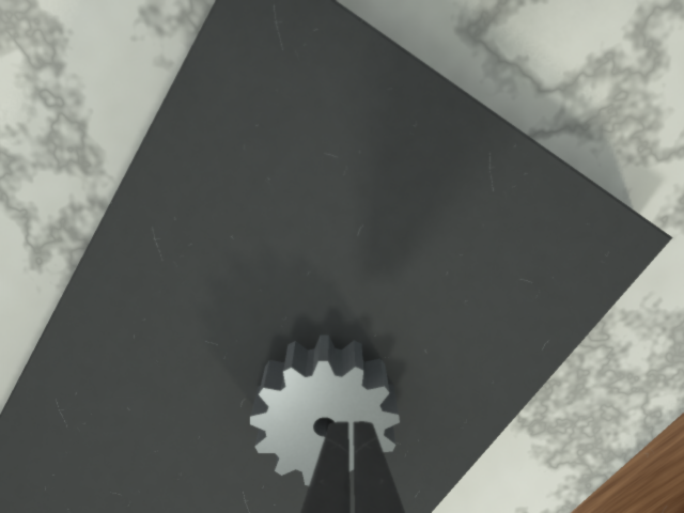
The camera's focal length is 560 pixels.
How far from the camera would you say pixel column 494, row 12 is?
154 millimetres
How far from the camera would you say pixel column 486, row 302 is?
160 millimetres
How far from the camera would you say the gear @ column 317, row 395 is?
152 millimetres
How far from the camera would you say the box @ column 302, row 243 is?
154 millimetres
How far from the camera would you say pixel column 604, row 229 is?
153 millimetres
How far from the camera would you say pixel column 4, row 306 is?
182 millimetres
